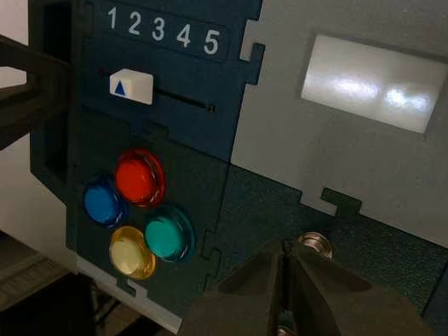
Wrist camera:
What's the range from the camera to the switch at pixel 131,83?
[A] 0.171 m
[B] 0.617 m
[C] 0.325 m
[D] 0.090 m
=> [A] 0.171 m
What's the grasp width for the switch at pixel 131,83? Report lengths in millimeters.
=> 20 mm
